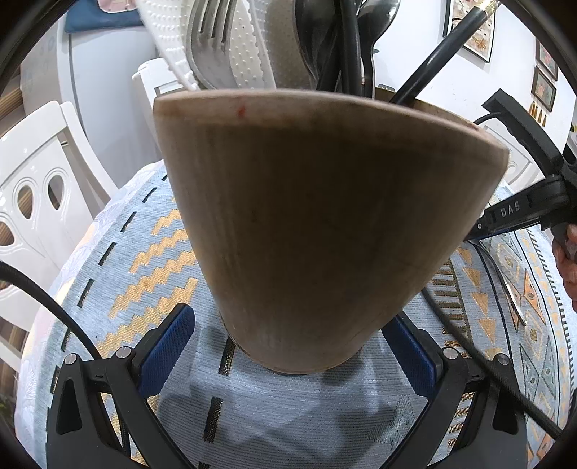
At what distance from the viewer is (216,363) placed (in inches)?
4.92

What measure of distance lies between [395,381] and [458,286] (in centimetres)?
11.8

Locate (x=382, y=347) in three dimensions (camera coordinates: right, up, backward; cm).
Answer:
(6.5, -6.8, -13.5)

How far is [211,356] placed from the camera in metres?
0.13

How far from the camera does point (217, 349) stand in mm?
132

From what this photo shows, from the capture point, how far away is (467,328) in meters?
0.14

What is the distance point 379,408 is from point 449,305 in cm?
10.9

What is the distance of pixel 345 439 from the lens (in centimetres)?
9.2

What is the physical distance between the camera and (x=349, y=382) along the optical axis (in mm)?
119

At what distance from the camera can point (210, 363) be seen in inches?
4.90

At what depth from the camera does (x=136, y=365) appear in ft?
0.19

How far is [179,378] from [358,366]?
0.12m

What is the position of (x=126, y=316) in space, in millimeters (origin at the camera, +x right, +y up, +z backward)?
(-126, -53, -137)

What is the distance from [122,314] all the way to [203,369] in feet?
0.27

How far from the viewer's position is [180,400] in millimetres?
102

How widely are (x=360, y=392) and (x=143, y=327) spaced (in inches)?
6.14

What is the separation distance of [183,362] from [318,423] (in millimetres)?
92

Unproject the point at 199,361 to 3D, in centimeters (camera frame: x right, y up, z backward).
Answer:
(-5.7, -7.2, -12.4)

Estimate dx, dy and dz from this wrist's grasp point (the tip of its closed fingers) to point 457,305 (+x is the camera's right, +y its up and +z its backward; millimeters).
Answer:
(151, -15, -24)
